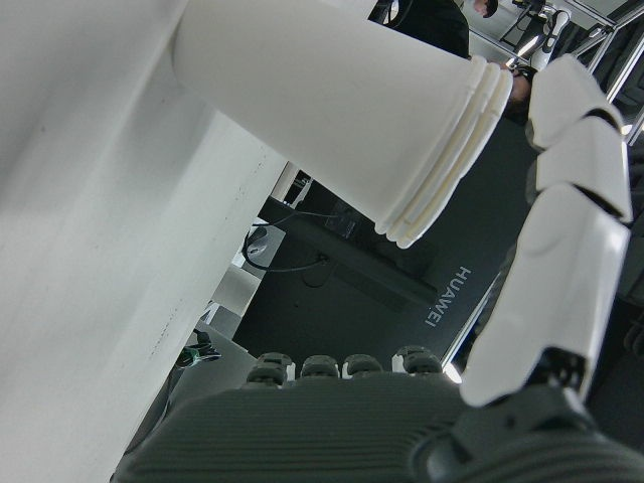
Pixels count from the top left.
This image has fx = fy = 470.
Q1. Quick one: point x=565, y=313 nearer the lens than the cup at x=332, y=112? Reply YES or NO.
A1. YES

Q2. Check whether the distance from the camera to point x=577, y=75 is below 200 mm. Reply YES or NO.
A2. YES

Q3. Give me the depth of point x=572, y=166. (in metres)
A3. Roughly 0.091 m

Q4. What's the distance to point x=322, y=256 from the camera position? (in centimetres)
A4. Roughly 73.5 cm

